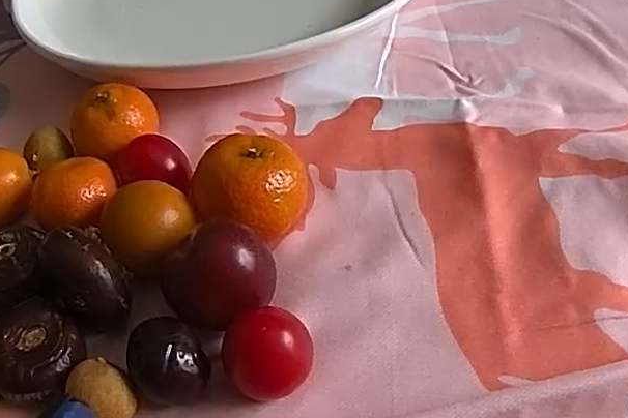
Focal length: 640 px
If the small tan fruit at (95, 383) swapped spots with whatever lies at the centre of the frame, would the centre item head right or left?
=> Left.
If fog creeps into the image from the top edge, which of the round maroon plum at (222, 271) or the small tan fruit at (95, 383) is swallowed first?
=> The round maroon plum.
